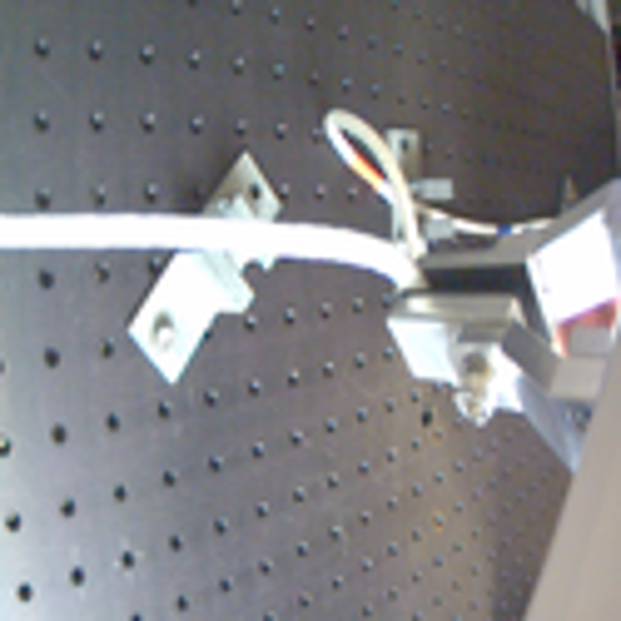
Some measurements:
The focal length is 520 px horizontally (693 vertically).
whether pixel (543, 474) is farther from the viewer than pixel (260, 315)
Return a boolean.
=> true
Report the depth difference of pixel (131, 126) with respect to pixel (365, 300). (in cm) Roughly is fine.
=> -9 cm
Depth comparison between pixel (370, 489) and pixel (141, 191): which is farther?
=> pixel (370, 489)
